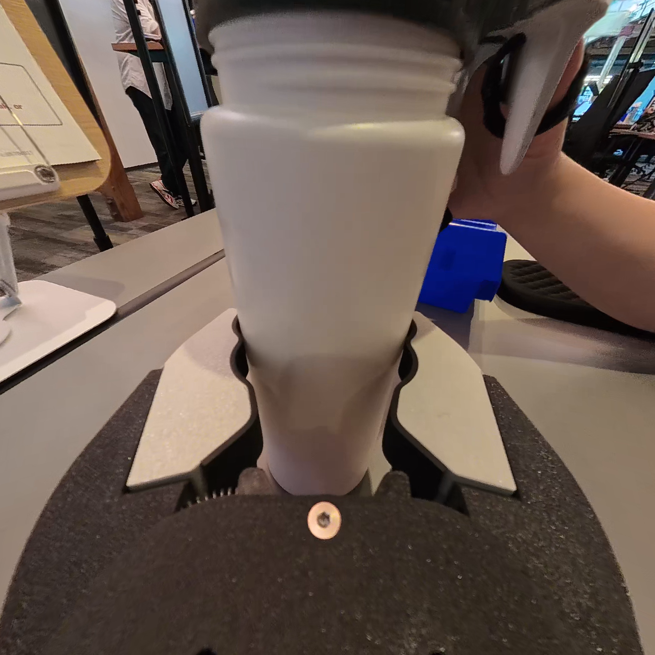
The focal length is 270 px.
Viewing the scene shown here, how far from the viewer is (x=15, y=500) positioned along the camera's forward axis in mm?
162

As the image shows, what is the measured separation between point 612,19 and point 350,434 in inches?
289.90

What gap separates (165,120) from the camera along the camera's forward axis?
5.122ft

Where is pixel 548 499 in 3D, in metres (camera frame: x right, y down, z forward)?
(0.046, 0.036, 0.057)

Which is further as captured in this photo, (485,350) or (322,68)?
(485,350)

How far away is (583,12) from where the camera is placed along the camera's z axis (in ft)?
0.228

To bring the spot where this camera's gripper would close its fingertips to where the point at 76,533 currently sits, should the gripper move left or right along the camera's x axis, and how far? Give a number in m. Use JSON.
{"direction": "left", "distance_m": 0.045}

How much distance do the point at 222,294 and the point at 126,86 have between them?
2.683 metres

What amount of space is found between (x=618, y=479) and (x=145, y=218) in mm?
3333

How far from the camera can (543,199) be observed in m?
0.193

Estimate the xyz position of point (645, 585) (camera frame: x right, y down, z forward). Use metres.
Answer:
(0.164, 0.133, 0.142)

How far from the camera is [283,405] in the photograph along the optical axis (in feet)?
0.362

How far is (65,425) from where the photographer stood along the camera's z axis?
0.656ft

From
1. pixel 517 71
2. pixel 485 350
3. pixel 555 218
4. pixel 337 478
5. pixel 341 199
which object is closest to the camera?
pixel 341 199

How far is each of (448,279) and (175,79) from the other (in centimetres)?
79.6

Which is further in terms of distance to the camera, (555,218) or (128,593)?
(555,218)

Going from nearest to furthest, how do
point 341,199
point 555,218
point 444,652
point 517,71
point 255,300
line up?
point 444,652 → point 341,199 → point 255,300 → point 517,71 → point 555,218

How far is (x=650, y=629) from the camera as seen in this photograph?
0.130 meters

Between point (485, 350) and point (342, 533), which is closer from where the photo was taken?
point (342, 533)

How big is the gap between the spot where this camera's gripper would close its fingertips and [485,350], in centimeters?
21.3

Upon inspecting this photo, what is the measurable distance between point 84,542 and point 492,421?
9.2 centimetres

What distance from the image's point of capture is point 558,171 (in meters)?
0.182

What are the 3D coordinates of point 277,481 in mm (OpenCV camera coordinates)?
(-31, 94, 168)

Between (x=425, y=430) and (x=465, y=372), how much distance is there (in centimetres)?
3.0

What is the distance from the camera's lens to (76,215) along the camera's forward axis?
2694mm

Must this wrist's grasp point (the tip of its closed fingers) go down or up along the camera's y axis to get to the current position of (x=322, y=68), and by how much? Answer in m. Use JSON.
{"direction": "up", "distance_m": 0.037}

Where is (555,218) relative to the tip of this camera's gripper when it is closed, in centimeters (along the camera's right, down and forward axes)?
(17.0, -7.3, 5.9)
